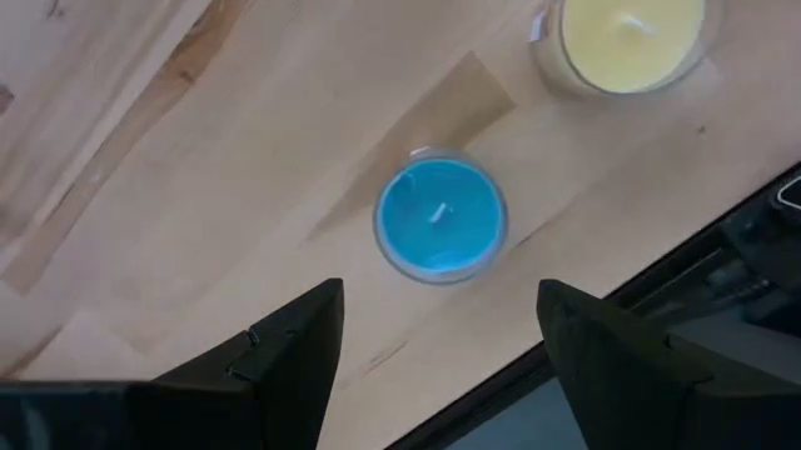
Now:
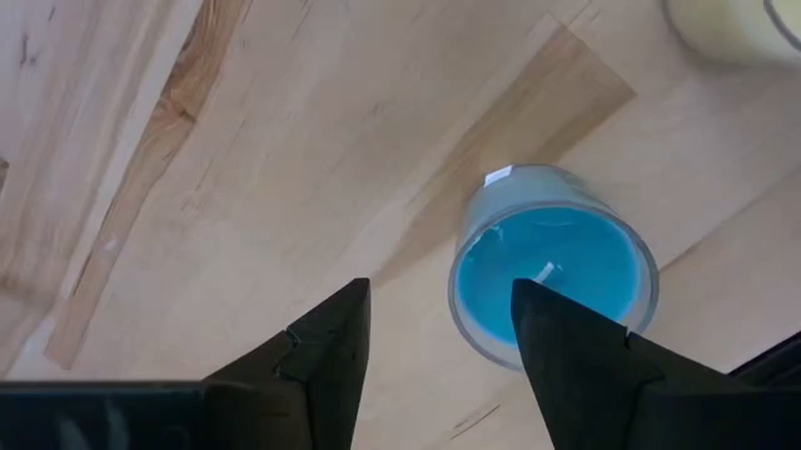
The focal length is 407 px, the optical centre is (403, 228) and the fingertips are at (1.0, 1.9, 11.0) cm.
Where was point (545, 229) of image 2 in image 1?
[443, 180]
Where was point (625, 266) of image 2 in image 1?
[491, 215]
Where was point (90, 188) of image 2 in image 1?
[89, 124]
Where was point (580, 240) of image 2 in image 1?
[464, 189]
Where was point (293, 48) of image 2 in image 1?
[281, 39]
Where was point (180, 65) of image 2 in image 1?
[190, 37]
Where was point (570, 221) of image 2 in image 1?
[459, 176]
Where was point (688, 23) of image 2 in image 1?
[544, 64]
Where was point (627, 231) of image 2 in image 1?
[496, 190]
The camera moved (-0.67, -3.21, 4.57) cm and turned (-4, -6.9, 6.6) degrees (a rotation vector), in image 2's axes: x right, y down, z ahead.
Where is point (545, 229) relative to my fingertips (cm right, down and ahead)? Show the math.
Same point in image 1: (443, 180)
Lens distortion: small
Corrected for the turn = (443, 180) rotated by (4, 6.9, -6.6) degrees = (486, 142)
Disparity in y = 142 - 229 = -87 px
Pixels from centre = 142 - 228 = -86 px
Depth = (focal length * move down - pixels from centre * move ahead) / disparity = (407 * (-3.21) - (-86) * 4.57) / (-87) = (-1306.47 - (-393.02)) / (-87) = -913.45 / (-87) = 10.5 cm
Right of the camera = (x - centre x) * depth / focal length = (545 - 403) * 10.5 / 407 = 3.7 cm
Down from the camera = (y - centre y) * depth / focal length = (229 - 228) * 10.5 / 407 = 0.0 cm
From the fingertips = (right, down, depth) - fingertips = (3.7, 0.0, 10.5) - (1.0, 1.9, 11.0) = (2.7, -1.9, -0.5) cm
Between the fingers? no
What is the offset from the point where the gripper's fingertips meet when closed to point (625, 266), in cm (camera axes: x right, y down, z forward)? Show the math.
Same point in image 1: (491, 215)
Lens distortion: small
Corrected for the turn = (491, 215) rotated by (4, 6.9, -6.6) degrees = (541, 172)
Disparity in y = 172 - 266 = -94 px
Pixels from centre = 172 - 228 = -56 px
Depth = (focal length * move down - pixels from centre * move ahead) / disparity = (407 * (-3.21) - (-56) * 4.57) / (-94) = (-1306.47 - (-255.92)) / (-94) = -1050.55 / (-94) = 11.2 cm
Right of the camera = (x - centre x) * depth / focal length = (625 - 403) * 11.2 / 407 = 6.1 cm
Down from the camera = (y - centre y) * depth / focal length = (266 - 228) * 11.2 / 407 = 1.0 cm
From the fingertips = (right, down, depth) - fingertips = (6.1, 1.0, 11.2) - (1.0, 1.9, 11.0) = (5.1, -0.9, 0.2) cm
Between the fingers? no
